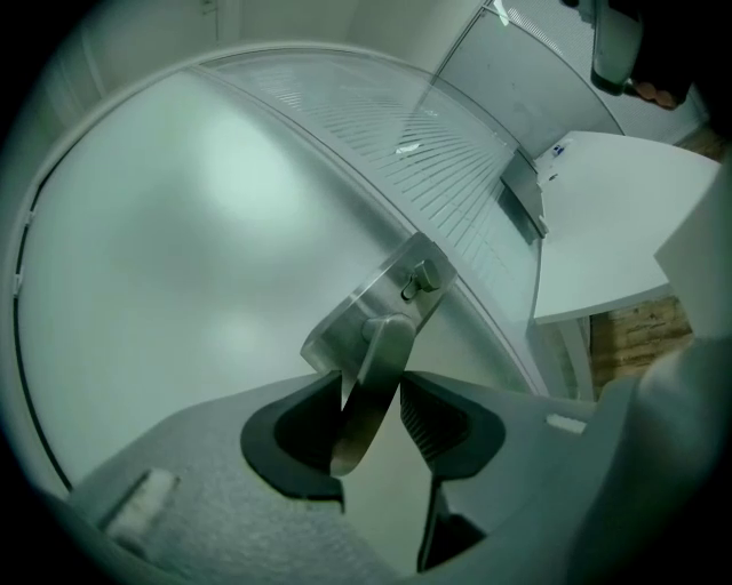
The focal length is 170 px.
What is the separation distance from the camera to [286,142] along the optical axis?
208 millimetres

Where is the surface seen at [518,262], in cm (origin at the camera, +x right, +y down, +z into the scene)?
(37.4, -6.8, 34.7)

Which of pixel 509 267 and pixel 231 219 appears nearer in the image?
pixel 231 219

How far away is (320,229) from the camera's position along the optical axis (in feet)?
0.62

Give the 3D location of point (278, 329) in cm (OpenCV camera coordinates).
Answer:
(-8.1, 3.7, 14.4)

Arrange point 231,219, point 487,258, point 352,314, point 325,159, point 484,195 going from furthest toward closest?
point 484,195 → point 487,258 → point 325,159 → point 231,219 → point 352,314

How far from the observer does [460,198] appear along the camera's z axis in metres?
0.31

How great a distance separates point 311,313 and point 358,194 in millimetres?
170

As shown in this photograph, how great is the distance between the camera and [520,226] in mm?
409

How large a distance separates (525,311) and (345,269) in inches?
15.82

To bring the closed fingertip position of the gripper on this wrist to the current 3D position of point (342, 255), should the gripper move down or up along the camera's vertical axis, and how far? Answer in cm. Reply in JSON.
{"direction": "up", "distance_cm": 9.2}

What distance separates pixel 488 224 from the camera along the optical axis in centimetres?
32.9

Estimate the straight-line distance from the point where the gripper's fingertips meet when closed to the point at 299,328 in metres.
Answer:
0.09

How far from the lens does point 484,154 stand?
489 mm

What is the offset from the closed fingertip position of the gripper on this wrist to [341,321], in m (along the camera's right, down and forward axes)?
(-0.027, -0.031, 0.008)

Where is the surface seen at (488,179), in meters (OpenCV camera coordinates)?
(0.375, -0.341, 0.417)

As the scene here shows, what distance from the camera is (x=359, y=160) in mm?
220

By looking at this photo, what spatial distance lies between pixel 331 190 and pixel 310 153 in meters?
0.08

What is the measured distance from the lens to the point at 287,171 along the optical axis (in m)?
0.19

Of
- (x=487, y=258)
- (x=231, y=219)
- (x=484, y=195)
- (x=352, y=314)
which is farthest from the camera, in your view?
(x=484, y=195)

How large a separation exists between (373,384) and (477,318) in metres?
0.22

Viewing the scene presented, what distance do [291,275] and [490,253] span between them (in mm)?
351

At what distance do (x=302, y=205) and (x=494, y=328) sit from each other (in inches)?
12.63

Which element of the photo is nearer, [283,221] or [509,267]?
[283,221]

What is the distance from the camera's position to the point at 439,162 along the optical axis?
0.32 m

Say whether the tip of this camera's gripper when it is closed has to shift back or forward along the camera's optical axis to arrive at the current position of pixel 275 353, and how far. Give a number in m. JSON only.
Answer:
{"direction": "forward", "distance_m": 0.027}

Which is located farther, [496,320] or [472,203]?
[472,203]
